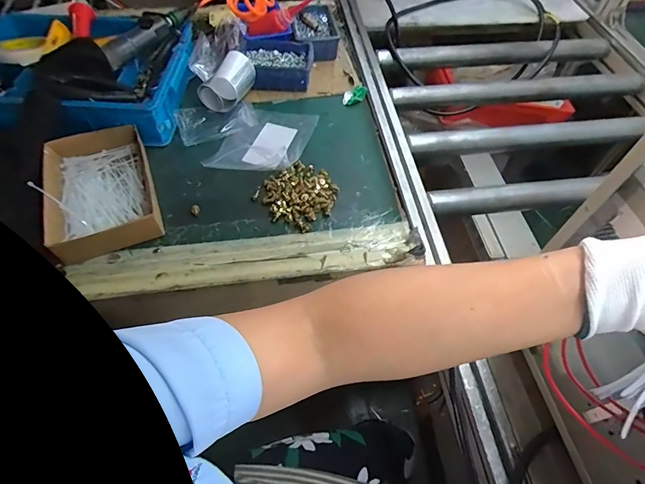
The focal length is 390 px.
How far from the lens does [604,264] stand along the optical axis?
242 mm

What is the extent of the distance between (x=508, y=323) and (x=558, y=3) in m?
1.16

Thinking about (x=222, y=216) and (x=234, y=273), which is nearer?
(x=234, y=273)

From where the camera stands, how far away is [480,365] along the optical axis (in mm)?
491

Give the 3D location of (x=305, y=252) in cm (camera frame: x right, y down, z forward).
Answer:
(-2.5, 1.5, 56.5)

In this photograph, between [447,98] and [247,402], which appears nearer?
[247,402]

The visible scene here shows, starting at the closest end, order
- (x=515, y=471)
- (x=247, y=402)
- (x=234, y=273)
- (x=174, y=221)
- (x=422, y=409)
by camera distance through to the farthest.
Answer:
1. (x=247, y=402)
2. (x=515, y=471)
3. (x=234, y=273)
4. (x=174, y=221)
5. (x=422, y=409)

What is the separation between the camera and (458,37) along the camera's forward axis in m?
1.03

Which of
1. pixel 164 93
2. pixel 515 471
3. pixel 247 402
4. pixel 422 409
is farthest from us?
pixel 422 409

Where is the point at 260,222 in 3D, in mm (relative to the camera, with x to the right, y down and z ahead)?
(-94, -30, 596)

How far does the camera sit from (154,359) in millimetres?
233

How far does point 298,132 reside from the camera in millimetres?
705

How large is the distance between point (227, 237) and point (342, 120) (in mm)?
323

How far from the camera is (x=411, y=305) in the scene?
261mm

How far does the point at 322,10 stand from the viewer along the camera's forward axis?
885 millimetres

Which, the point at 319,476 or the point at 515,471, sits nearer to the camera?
the point at 515,471

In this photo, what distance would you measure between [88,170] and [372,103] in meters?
0.52

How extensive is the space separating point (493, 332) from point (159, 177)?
59.2 centimetres

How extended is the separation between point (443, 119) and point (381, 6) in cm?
33.3

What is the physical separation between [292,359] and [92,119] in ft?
1.94

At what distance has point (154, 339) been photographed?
242 mm

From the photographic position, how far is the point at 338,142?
69.3 centimetres

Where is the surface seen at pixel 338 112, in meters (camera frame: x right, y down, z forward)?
(0.030, -0.247, 0.743)
